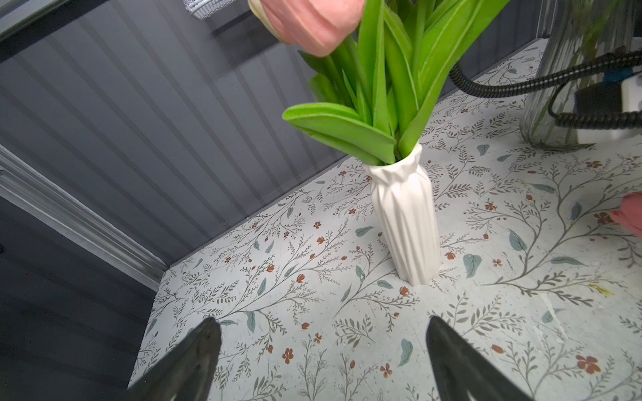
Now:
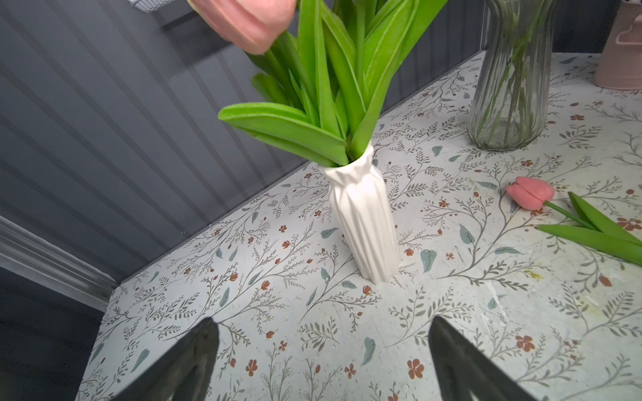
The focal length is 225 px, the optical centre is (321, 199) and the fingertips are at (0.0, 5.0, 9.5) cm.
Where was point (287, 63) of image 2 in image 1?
[341, 63]
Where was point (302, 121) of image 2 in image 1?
[356, 120]
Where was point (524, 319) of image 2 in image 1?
[588, 338]
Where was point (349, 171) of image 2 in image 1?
[396, 169]
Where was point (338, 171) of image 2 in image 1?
[384, 170]
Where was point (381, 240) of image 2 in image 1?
[423, 241]
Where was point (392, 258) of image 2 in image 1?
[433, 261]
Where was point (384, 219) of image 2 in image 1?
[428, 219]
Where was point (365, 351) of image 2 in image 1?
[402, 352]
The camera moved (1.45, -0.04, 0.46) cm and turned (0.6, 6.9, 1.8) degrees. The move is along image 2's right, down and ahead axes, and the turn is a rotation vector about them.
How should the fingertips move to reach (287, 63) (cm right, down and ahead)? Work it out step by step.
In image 1: (341, 63)
Lens distortion: small
With the camera's turn undone = (341, 63) rotated by (-0.6, -6.9, -1.8) degrees = (310, 66)
Shift in x = 310 - 287 = 23 px
Pixels from centre = 310 - 321 = -11 px
Depth = (focal length × move right - pixels from centre × move ahead) / shift = (225 × 1.45 - (-11) × 0.46) / 23 = (326.25 - (-5.06)) / 23 = 331.31 / 23 = 14.4 cm
Right of the camera ≈ -2.2 cm
Down from the camera ≈ -8.2 cm
Offset = (right, down, depth) - fingertips = (-2.2, -8.2, 14.4) - (0.0, 5.0, 9.5) = (-2.2, -13.2, 4.9) cm
Between the fingers? no
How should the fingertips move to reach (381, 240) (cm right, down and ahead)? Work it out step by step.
In image 1: (423, 241)
Lens distortion: small
With the camera's turn undone = (423, 241) rotated by (-0.6, -6.9, -1.8) degrees = (393, 239)
Shift in x = 393 - 381 = 12 px
Pixels from centre = 393 - 321 = 72 px
Depth = (focal length × move right - pixels from centre × move ahead) / shift = (225 × 1.45 - 72 × 0.46) / 12 = (326.25 - 33.12) / 12 = 293.13 / 12 = 24.4 cm
Right of the camera ≈ 6.6 cm
Down from the camera ≈ 4.1 cm
Offset = (right, down, depth) - fingertips = (6.6, 4.1, 24.4) - (0.0, 5.0, 9.5) = (6.6, -0.9, 14.9) cm
Between the fingers? no
